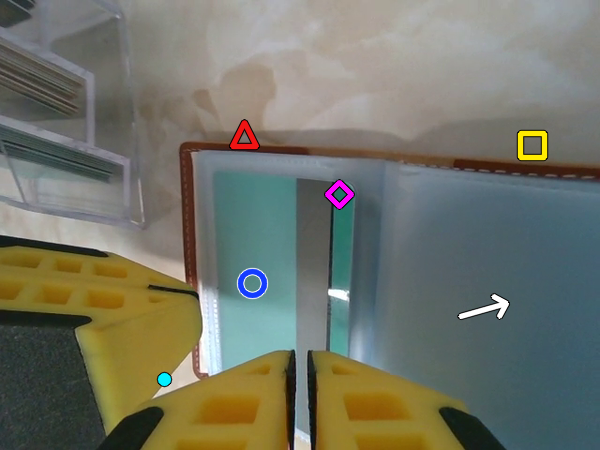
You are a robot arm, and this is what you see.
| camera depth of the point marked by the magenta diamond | 95 millimeters |
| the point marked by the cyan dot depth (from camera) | 108 millimeters |
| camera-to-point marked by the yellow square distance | 82 millimeters |
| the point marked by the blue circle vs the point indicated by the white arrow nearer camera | the point indicated by the white arrow |
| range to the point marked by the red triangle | 129 millimeters |
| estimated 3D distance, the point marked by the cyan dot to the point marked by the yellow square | 115 millimeters |
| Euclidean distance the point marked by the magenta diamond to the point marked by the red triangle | 51 millimeters |
